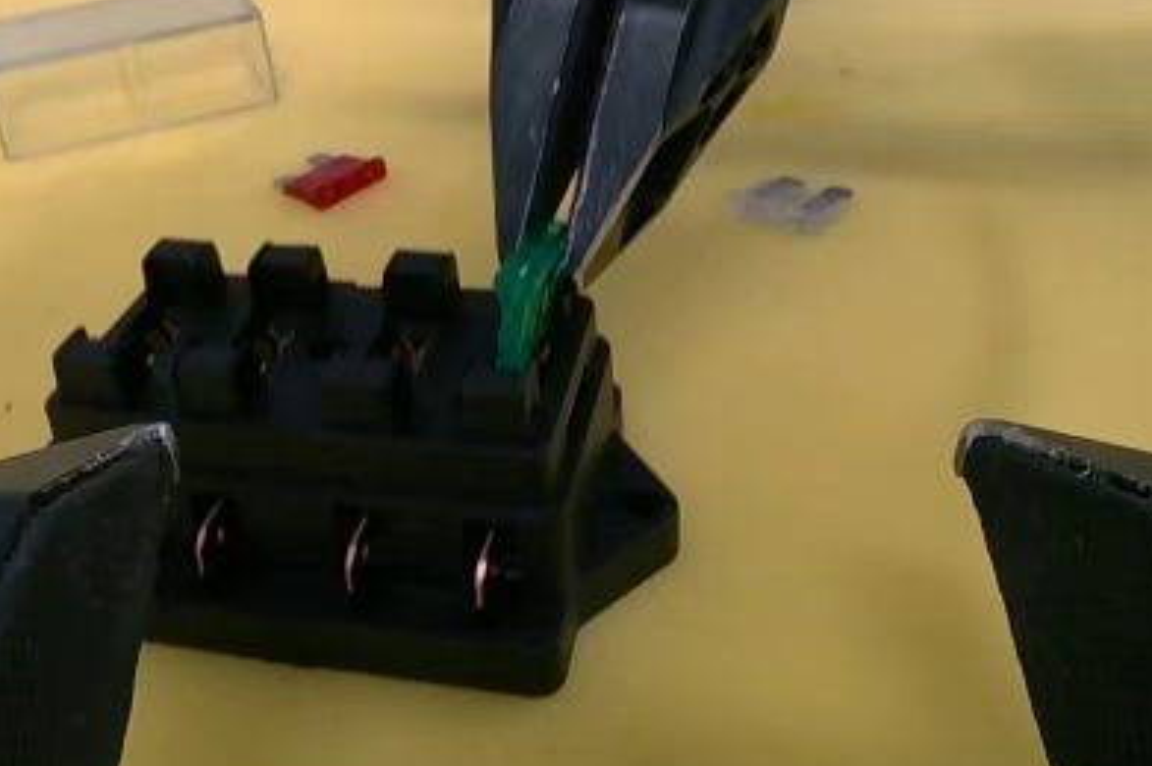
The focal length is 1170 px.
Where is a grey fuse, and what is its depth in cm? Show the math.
Pixel: (794, 204)
Edges: (734, 192), (840, 214)
Size in pixels = √((840 - 734)² + (214 - 192)²) = 108 px
True size ≈ 2.0 cm
Distance from the camera = focal length · true size / size in pixels = 1170 · 2.0 / 108 = 21.7 cm
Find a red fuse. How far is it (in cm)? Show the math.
Pixel: (334, 181)
Edges: (290, 196), (379, 156)
Size in pixels = √((379 - 290)² + (196 - 156)²) = 98 px
True size ≈ 2.1 cm
Distance from the camera = focal length · true size / size in pixels = 1170 · 2.1 / 98 = 25.1 cm
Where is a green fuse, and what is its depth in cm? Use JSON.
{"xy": [531, 299], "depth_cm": 13.1}
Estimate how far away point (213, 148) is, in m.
0.27
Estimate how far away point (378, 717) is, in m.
0.13
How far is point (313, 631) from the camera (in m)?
0.13
